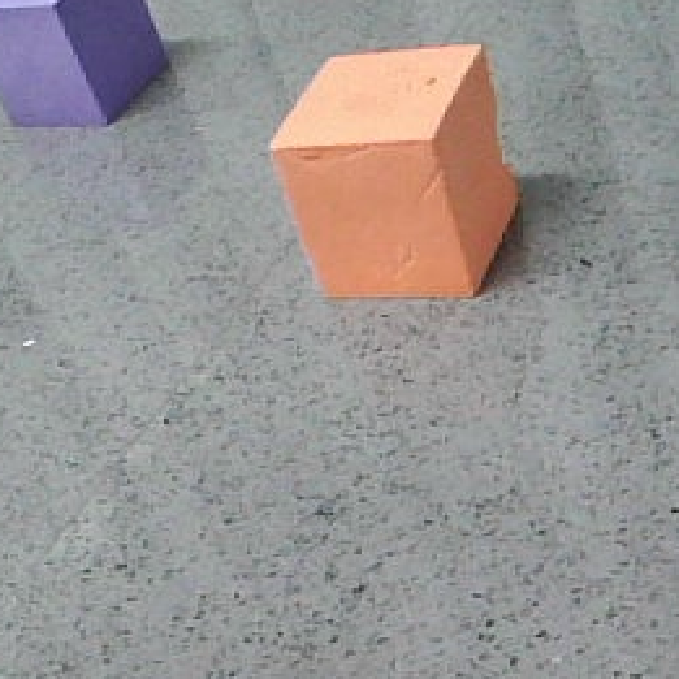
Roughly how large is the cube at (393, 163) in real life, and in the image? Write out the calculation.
Physical span ~ 8.3 cm
Edge pixels: (383, 54), (406, 295)
Span in the image = sqrt((406 - 383)**2 + (295 - 54)**2) = 242 px
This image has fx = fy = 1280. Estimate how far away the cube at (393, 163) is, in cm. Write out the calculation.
Distance = focal length * physical span / span in the image = 1280 * 8.3 / 242 = 43.9 cm
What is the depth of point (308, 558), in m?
0.370
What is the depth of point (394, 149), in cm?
41.0
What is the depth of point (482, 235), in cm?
44.7
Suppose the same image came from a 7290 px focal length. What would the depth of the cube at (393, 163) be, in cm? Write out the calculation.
Distance = focal length * physical span / span in the image = 7290 * 8.3 / 242 = 250.0 cm
